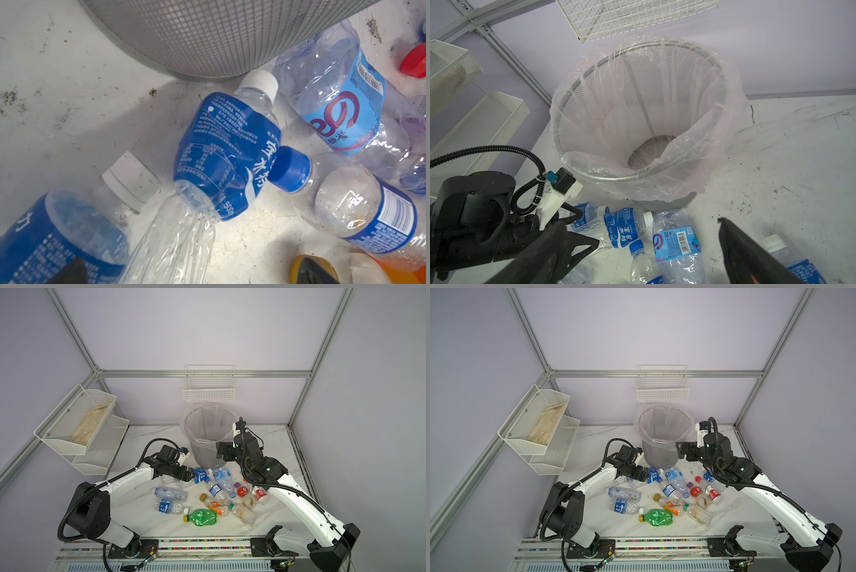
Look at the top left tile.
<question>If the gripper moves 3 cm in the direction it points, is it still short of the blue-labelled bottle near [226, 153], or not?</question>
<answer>yes</answer>
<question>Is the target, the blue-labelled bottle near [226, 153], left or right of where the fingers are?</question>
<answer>right</answer>
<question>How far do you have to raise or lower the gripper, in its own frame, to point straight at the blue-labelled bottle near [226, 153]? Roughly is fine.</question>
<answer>up by 3 cm</answer>
